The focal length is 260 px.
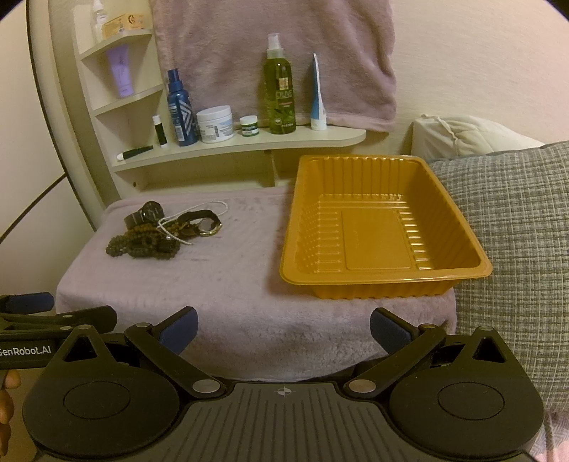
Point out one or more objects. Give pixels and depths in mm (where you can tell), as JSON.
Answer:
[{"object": "white pillow", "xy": [462, 135], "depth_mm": 352}, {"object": "grey checked cushion", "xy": [515, 231]}, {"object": "tray", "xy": [458, 277], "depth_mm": 215}]

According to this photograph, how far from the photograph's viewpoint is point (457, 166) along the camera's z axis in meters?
0.332

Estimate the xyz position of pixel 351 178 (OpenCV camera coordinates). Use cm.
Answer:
(10.8, -11.7, 42.7)

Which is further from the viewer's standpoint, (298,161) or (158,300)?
(298,161)

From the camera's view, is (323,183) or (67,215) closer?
(323,183)

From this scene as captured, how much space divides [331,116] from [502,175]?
1.009 ft

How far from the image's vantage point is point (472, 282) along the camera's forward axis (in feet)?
0.902

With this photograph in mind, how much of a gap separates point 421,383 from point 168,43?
56.1 cm

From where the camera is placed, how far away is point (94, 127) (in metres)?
0.375

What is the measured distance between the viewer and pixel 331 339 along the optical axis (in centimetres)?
28.7

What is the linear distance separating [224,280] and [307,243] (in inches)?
4.38

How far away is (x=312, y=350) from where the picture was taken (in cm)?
29.6

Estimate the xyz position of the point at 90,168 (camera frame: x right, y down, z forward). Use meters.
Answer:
(-0.524, -0.211, 0.535)

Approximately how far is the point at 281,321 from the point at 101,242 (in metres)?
0.373

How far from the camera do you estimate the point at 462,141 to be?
0.355m

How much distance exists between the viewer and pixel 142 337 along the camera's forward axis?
0.075 metres

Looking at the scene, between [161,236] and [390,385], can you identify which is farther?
[161,236]

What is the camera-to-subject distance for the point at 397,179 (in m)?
0.412
